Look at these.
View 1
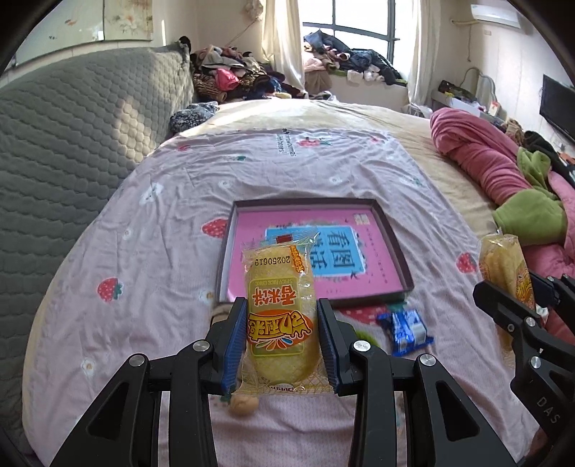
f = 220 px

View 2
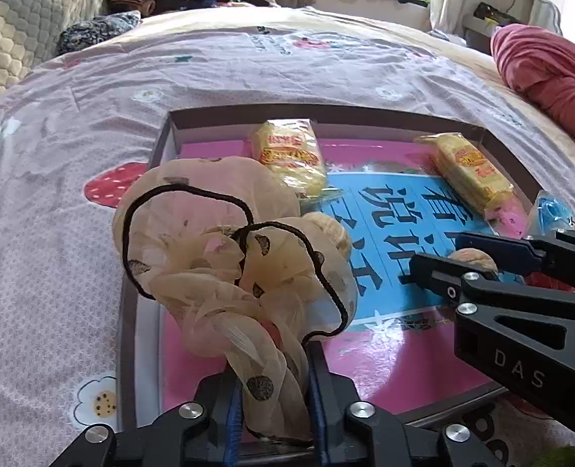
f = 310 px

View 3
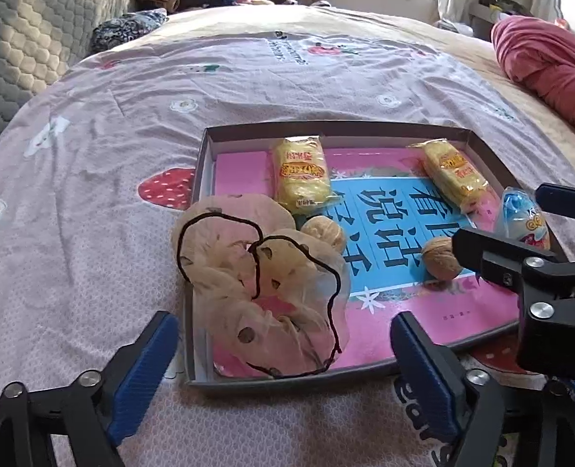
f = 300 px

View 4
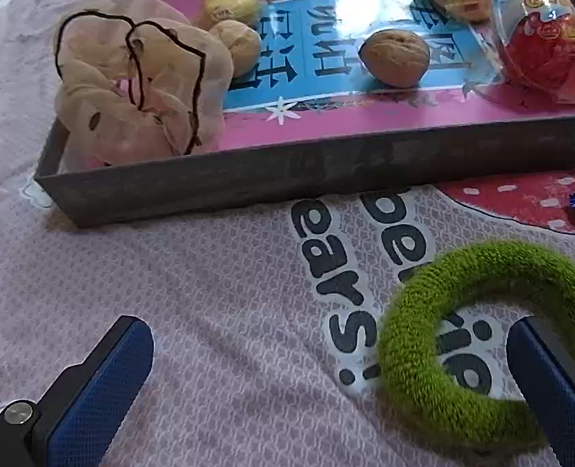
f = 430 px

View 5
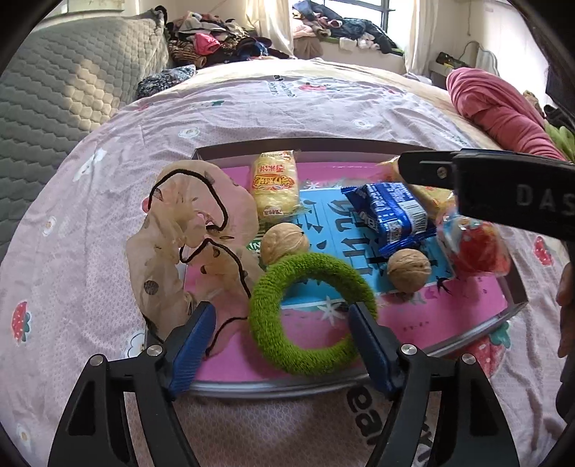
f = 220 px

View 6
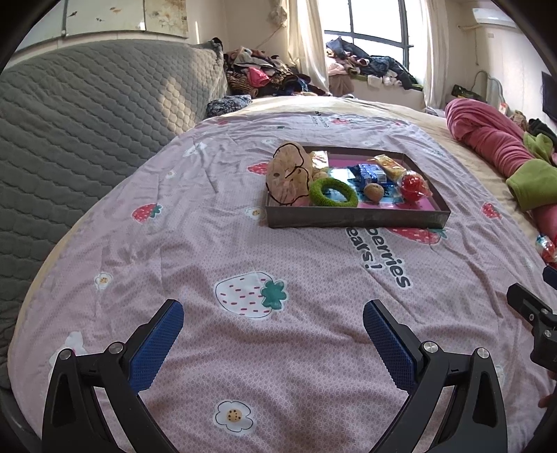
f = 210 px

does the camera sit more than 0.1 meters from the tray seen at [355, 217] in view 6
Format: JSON {"answer": true}
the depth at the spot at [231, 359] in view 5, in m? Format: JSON {"answer_m": 0.124}
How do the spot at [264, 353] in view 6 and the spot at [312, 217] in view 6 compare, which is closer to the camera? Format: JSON {"answer": "spot at [264, 353] in view 6"}
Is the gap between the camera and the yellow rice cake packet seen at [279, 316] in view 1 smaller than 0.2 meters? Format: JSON {"answer": true}
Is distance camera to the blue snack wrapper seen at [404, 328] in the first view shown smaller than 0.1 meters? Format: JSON {"answer": false}
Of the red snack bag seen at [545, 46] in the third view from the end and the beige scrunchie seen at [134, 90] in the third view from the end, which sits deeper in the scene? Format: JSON {"answer": "beige scrunchie"}
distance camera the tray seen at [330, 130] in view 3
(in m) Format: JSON {"answer_m": 0.291}
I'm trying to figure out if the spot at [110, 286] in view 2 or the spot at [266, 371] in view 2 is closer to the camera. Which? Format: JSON {"answer": "spot at [266, 371] in view 2"}
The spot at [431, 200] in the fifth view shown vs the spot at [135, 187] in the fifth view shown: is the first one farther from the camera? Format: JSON {"answer": false}
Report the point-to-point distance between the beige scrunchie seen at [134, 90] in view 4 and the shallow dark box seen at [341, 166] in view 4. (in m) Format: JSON {"answer_m": 0.113}
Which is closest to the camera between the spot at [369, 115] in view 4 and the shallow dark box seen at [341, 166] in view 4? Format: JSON {"answer": "shallow dark box seen at [341, 166] in view 4"}
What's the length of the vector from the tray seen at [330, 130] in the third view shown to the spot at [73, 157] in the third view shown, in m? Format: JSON {"answer_m": 0.297}
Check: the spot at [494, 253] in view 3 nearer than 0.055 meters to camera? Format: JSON {"answer": false}
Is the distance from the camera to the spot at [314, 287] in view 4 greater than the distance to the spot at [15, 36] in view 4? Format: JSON {"answer": false}
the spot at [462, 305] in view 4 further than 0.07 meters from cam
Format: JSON {"answer": true}
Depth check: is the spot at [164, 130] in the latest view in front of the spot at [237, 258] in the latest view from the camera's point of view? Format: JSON {"answer": false}
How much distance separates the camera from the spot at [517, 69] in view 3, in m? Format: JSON {"answer_m": 0.578}
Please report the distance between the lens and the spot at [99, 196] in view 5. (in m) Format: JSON {"answer_m": 0.219}
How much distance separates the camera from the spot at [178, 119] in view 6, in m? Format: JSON {"answer_m": 0.813}
